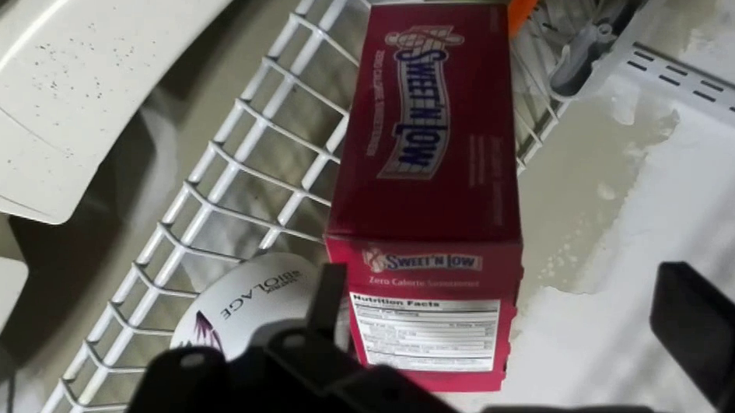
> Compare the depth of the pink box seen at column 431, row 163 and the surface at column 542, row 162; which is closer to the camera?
The pink box seen at column 431, row 163
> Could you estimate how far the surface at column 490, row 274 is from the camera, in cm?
19.1 cm
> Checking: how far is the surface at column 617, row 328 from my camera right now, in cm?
47.7 cm
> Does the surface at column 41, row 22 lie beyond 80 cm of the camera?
No
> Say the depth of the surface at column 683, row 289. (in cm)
14.1 cm
